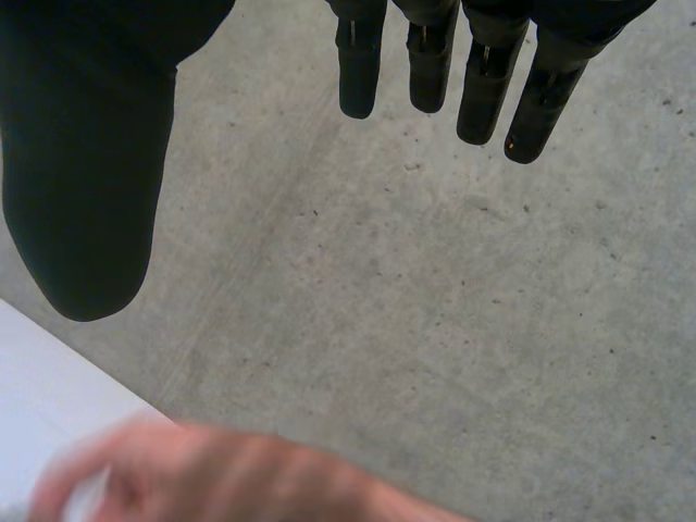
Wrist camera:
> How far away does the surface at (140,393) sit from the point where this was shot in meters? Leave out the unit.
0.736
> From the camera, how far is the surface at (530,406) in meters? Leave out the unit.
0.647
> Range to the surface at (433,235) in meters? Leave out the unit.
0.686
